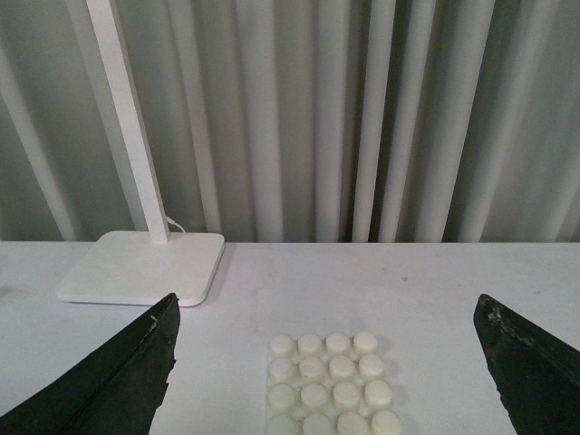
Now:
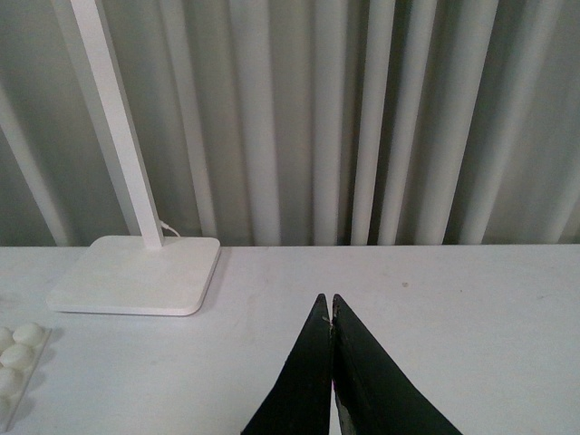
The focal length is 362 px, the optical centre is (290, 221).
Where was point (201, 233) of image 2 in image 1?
[206, 229]
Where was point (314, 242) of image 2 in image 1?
[315, 239]
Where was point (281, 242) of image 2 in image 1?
[283, 239]
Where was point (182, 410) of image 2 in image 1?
[187, 394]
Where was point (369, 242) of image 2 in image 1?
[369, 239]
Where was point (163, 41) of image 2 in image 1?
[172, 41]
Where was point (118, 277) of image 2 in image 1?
[125, 270]
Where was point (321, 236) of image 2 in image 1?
[322, 234]
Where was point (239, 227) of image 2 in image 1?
[243, 224]
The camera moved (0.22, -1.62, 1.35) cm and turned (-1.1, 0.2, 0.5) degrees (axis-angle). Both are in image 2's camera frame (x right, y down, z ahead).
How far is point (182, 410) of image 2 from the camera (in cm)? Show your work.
Same point in image 1: (187, 394)
Lens distortion: small
With the camera's turn undone = (187, 394) rotated by (1.1, -0.2, -0.5) degrees = (188, 387)
Parallax in y = 387 - 410 = -23 px
Pixels from centre = 387 - 221 = 166 px
Depth = (focal length * move down - pixels from centre * move ahead) / parallax = (362 * (-1.62) - 166 * 1.35) / (-23) = (-586.44 - 224.1) / (-23) = -810.54 / (-23) = 35.2 cm
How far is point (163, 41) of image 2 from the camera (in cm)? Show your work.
Same point in image 1: (172, 41)
Lens distortion: small
With the camera's turn undone = (172, 41) rotated by (1.1, -0.2, -0.5) degrees = (168, 33)
Parallax in y = 33 - 41 = -8 px, too small to triangulate
Estimated depth ~ 47.8 cm
